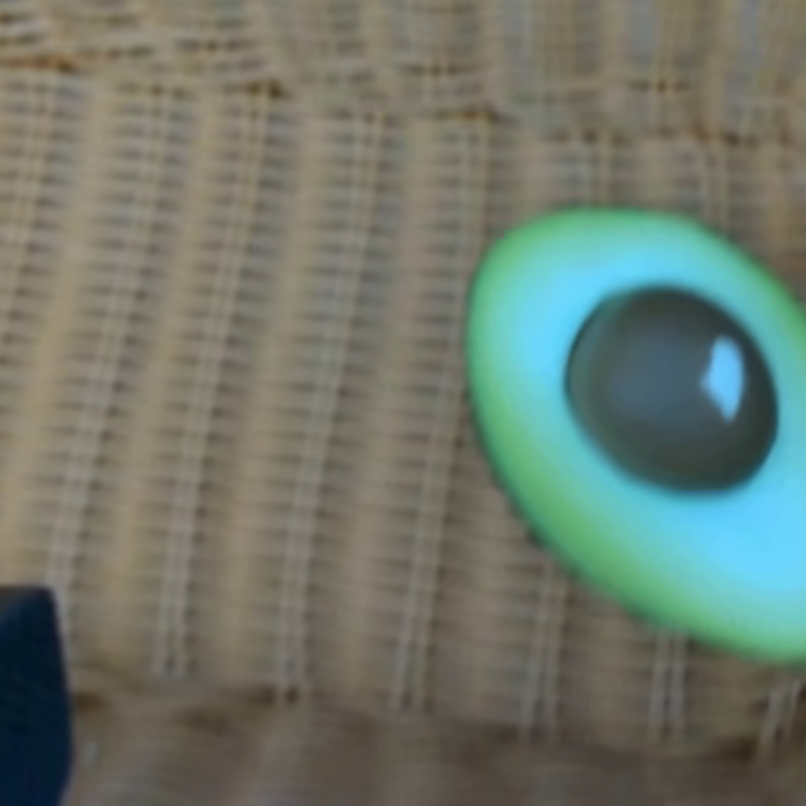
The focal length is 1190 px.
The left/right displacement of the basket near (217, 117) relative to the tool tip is 0.07 m to the left.
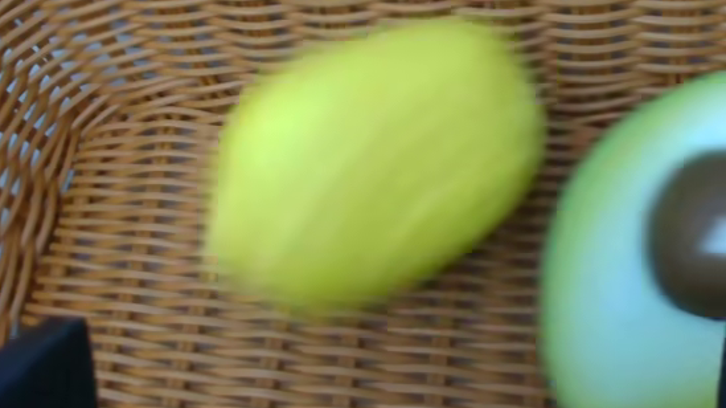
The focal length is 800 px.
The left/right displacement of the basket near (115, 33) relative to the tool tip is 0.09 m to the left.
